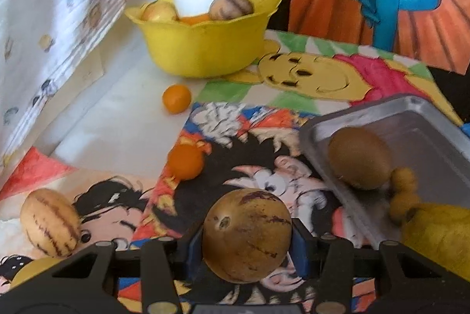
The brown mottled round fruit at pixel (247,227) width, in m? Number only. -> 0.04
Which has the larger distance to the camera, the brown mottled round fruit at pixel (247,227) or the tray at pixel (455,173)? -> tray
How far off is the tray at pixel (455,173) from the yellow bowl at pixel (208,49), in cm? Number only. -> 32
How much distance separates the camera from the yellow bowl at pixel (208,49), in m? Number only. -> 0.33
